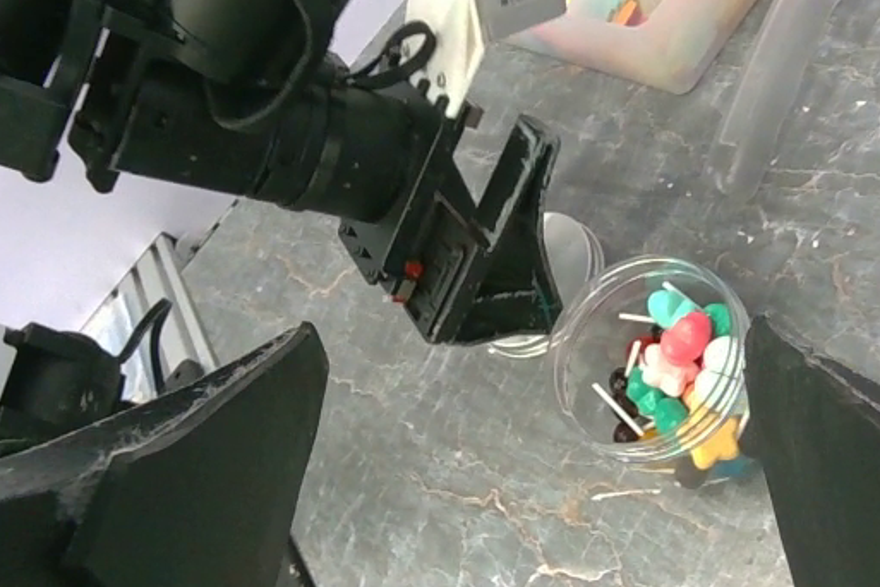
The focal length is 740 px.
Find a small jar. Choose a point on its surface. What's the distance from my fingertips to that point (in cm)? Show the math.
Where the fingertips would meet: pixel (532, 340), depth ≈ 15.0 cm
Small jar: pixel (611, 321), depth ≈ 32.9 cm
Forward = object depth − fingertip depth = 32.9 − 15.0 = 17.9 cm
Right of the fingertips ≈ 3.3 cm
Down from the fingertips ≈ 1.2 cm
Distance = √(forward² + right² + down²) = √(17.9² + 3.3² + 1.2²) = 18.2 cm
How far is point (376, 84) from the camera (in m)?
0.310
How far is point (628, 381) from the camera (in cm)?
32.5
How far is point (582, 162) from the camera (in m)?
0.442
